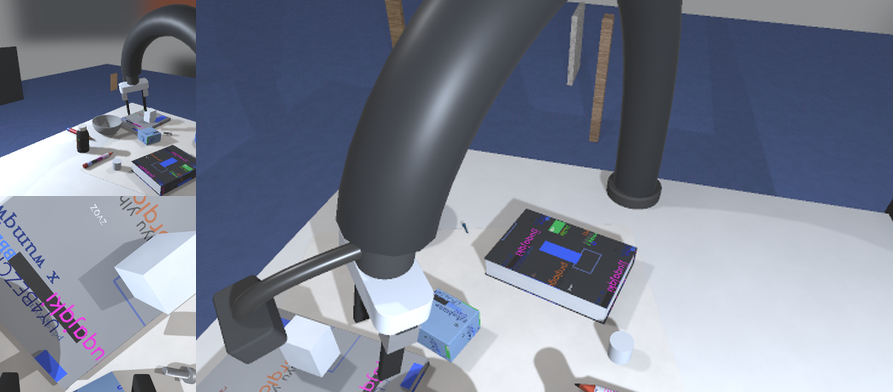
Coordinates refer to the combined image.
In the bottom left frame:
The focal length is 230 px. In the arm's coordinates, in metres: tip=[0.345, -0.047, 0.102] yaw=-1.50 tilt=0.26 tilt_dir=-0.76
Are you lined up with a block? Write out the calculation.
Block: at (167, 269)
Where the gripper would land: (60, 337)
Gap right in the picture ~ 0.056 m
Gap up in the picture ~ 0.059 m
Picture right, in the arm's axes = (cos(yaw), sin(yaw)) = (cos(-1.50), sin(-1.50)) = (0.071, -0.997)
Picture up, in the arm's axes = (-sin(yaw), cos(yaw)) = (0.997, 0.071)
Move = gap right * picture right + gap up * picture up = 0.056 * (0.071, -0.997) + 0.059 * (0.997, 0.071) = (0.063, -0.052) m
New position = tip + move = (0.345, -0.047) + (0.063, -0.052) = (0.408, -0.099) m
Length of the move = sqrt(0.063**2 + (-0.052)**2) = 0.082 m
Lined up (within 0.02 m)? 0.082 >= 0.02, so no
